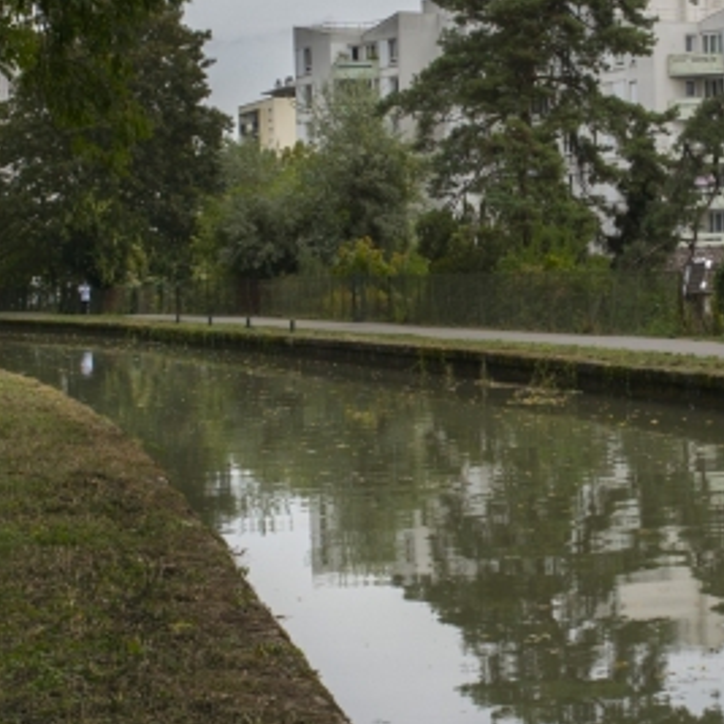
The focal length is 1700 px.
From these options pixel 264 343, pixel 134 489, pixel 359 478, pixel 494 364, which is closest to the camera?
pixel 134 489

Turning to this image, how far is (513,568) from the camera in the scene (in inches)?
400

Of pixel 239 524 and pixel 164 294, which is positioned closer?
pixel 239 524

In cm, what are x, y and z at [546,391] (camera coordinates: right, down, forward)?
(262, 42, 2435)

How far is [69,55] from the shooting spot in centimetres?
901

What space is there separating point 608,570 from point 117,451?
6.23 meters

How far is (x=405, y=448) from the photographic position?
689 inches

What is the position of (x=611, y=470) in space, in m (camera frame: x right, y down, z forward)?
(2.15, 0.93, 14.80)

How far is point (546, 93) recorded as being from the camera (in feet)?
141

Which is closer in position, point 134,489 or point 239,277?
point 134,489

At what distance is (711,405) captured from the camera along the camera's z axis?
20.6 metres

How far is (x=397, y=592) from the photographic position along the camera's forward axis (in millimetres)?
9696

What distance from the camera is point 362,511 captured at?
13016 mm

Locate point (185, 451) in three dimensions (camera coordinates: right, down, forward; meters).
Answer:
(-1.90, 0.96, 18.36)

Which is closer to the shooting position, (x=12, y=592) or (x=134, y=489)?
(x=12, y=592)

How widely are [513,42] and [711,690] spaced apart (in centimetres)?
3681

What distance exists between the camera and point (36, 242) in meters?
67.7

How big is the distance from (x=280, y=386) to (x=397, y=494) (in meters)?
15.2

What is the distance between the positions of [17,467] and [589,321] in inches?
982

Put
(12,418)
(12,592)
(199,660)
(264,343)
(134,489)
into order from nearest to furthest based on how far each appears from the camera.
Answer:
(199,660) < (12,592) < (134,489) < (12,418) < (264,343)

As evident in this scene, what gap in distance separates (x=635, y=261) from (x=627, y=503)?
29641 millimetres

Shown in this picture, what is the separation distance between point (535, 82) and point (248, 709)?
38.6 meters

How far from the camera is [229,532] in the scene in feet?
40.9
